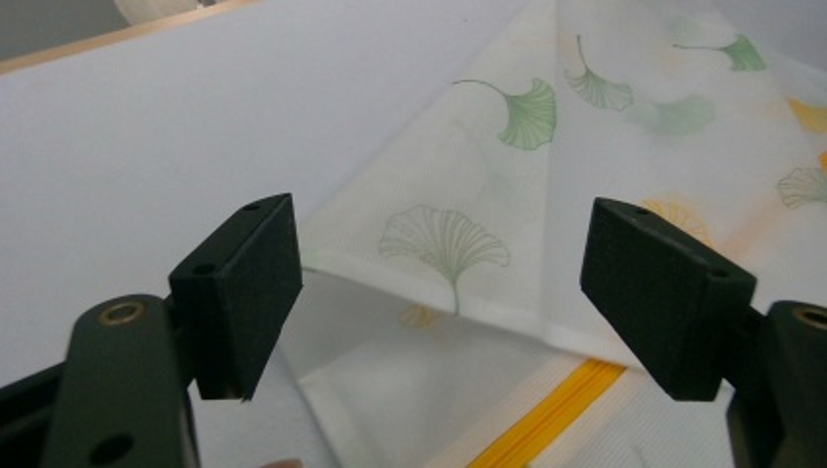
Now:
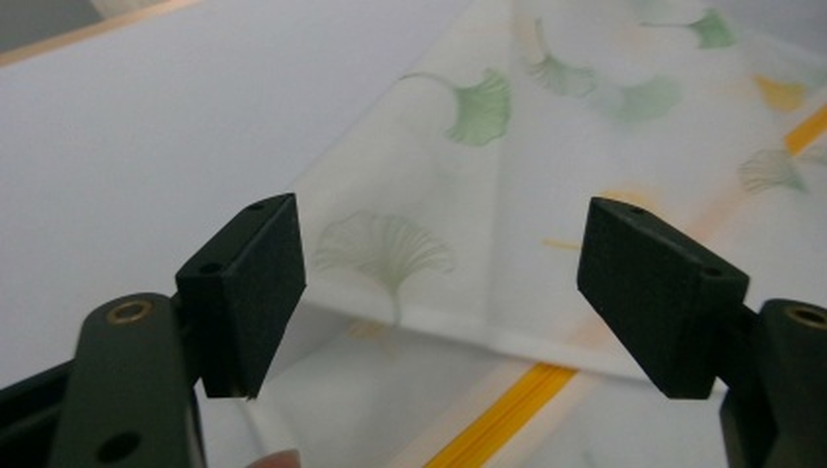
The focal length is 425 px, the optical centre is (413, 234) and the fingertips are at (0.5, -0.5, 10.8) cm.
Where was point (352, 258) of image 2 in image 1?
[414, 247]
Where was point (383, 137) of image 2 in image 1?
[438, 136]
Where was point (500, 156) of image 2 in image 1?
[549, 160]
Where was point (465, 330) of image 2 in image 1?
[520, 323]
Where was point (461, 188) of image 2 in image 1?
[513, 188]
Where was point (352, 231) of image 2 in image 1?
[413, 222]
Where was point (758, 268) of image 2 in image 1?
[800, 280]
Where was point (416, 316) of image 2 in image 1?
[475, 307]
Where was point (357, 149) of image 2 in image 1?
[415, 146]
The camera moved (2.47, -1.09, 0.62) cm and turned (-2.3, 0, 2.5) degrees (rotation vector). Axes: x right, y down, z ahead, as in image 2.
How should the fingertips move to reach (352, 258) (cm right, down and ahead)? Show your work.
In image 1: (414, 247)
Lens distortion: small
Corrected for the turn = (414, 247) rotated by (2.3, 0, -2.5) degrees = (414, 230)
Disparity in x = 414 - 352 = 62 px
Pixels from centre = 414 - 413 = 1 px
Depth = (focal length * move right - pixels from centre * move ahead) / disparity = (425 * 2.47 - 1 * 0.62) / 62 = (1049.75 - 0.62) / 62 = 1049.13 / 62 = 16.9 cm
Right of the camera = (x - centre x) * depth / focal length = (352 - 413) * 16.9 / 425 = -2.4 cm
Down from the camera = (y - centre y) * depth / focal length = (258 - 234) * 16.9 / 425 = 1.0 cm
From the fingertips = (right, down, depth) - fingertips = (-2.4, 1.0, 16.9) - (0.5, -0.5, 10.8) = (-2.9, 1.5, 6.1) cm
If I closed now, would that point be between the fingertips? no
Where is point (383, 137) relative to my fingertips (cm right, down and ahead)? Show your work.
In image 1: (438, 136)
Lens distortion: small
Corrected for the turn = (438, 136) rotated by (2.3, 0, -2.5) degrees = (434, 117)
Disparity in x = 434 - 383 = 51 px
Pixels from centre = 434 - 413 = 21 px
Depth = (focal length * move right - pixels from centre * move ahead) / disparity = (425 * 2.47 - 21 * 0.62) / 51 = (1049.75 - 13.02) / 51 = 1036.73 / 51 = 20.3 cm
Right of the camera = (x - centre x) * depth / focal length = (383 - 413) * 20.3 / 425 = -1.4 cm
Down from the camera = (y - centre y) * depth / focal length = (137 - 234) * 20.3 / 425 = -4.6 cm
From the fingertips = (right, down, depth) - fingertips = (-1.4, -4.6, 20.3) - (0.5, -0.5, 10.8) = (-1.9, -4.1, 9.5) cm
If I closed now, would that point be between the fingertips? no
